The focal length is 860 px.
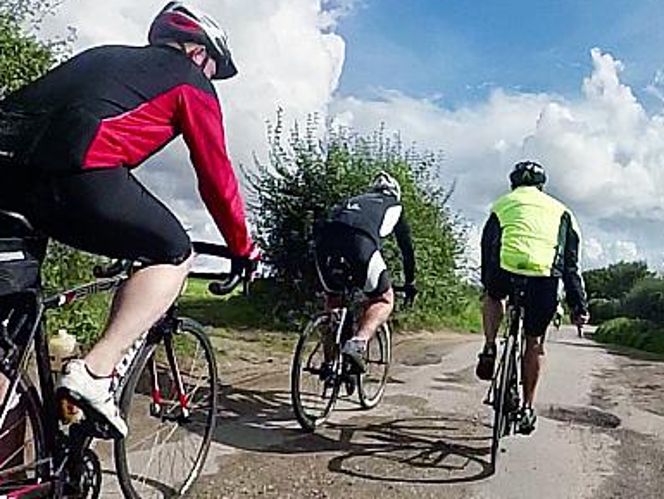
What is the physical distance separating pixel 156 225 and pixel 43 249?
0.46 metres

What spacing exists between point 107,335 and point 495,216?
3.29 meters

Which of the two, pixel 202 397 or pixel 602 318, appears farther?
pixel 602 318

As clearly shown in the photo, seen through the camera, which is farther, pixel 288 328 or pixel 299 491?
pixel 288 328

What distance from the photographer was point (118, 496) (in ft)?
13.5

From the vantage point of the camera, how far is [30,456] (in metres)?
3.05

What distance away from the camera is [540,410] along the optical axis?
7.17 meters

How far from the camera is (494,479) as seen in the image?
16.2 ft

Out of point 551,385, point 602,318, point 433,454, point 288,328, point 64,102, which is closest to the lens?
point 64,102

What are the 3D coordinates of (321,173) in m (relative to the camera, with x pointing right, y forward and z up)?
(-0.16, 13.84, 1.21)

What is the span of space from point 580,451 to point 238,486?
8.29 ft

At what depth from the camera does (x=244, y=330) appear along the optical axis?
12435 millimetres

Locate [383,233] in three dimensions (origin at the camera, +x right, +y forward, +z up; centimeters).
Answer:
(39, 645, 12)

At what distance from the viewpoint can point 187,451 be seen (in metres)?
4.36

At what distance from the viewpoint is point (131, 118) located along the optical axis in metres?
3.02

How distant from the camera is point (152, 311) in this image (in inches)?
128

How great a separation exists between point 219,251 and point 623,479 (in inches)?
119

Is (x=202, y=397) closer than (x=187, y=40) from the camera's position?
No

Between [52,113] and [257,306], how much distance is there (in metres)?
11.0

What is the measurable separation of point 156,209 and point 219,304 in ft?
38.6

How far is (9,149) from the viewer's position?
292 cm

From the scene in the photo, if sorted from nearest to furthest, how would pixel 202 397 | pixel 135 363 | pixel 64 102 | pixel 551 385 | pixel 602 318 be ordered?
pixel 64 102
pixel 135 363
pixel 202 397
pixel 551 385
pixel 602 318

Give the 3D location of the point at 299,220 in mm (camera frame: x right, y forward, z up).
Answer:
(-516, 13874, 467)
